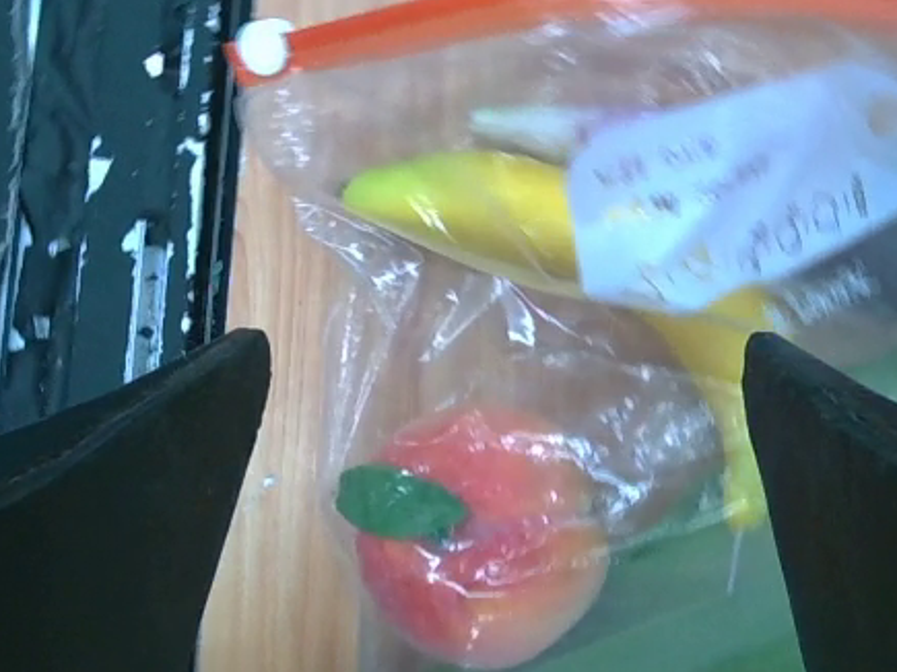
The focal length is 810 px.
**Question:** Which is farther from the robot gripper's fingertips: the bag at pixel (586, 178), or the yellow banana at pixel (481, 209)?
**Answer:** The yellow banana.

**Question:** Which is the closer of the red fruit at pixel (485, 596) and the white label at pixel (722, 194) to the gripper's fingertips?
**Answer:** The white label.

